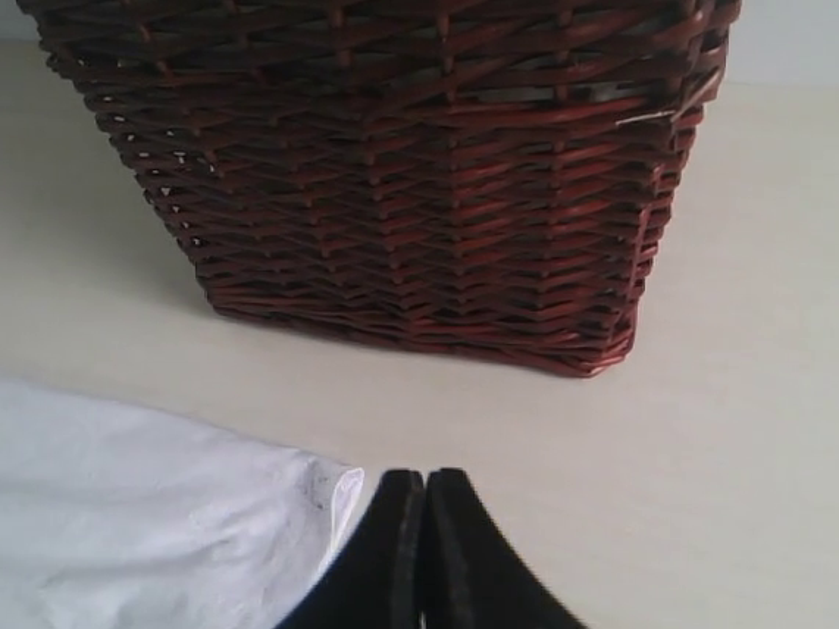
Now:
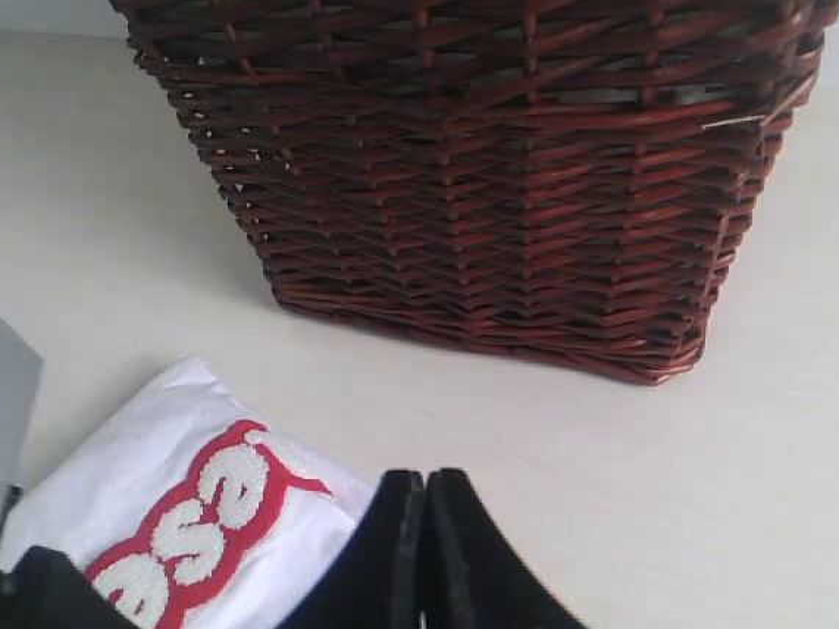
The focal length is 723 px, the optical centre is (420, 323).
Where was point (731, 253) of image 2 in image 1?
[653, 245]
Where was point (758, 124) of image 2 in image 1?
[669, 119]
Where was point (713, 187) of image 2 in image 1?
[631, 182]
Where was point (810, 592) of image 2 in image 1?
[740, 572]
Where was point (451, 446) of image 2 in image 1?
[393, 446]
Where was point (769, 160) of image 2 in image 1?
[683, 154]
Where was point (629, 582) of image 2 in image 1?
[568, 571]
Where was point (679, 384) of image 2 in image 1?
[613, 375]
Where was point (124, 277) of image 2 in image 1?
[52, 286]
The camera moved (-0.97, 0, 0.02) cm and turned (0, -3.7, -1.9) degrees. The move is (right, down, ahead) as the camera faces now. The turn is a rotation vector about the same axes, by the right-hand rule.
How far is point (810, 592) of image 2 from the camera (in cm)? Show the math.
In image 1: (740, 572)
Lens distortion: small
Without the rotation = (740, 572) rotated by (0, 3.7, 1.9) degrees = (789, 591)
Shift in x = 789 - 810 = -21 px
Pixels from centre = 789 - 420 = 369 px
Depth = (focal length × move right - pixels from centre × move ahead) / shift = (723 × (-0.97) - 369 × 0.02) / (-21) = (-701.31 - 7.38) / (-21) = -708.69 / (-21) = 33.7 cm
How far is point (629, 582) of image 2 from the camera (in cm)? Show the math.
In image 1: (568, 571)
Lens distortion: small
Without the rotation = (568, 571) rotated by (0, 3.7, 1.9) degrees = (609, 580)
Shift in x = 609 - 629 = -20 px
Pixels from centre = 609 - 420 = 189 px
Depth = (focal length × move right - pixels from centre × move ahead) / shift = (723 × (-0.97) - 189 × 0.02) / (-20) = (-701.31 - 3.78) / (-20) = -705.09 / (-20) = 35.3 cm
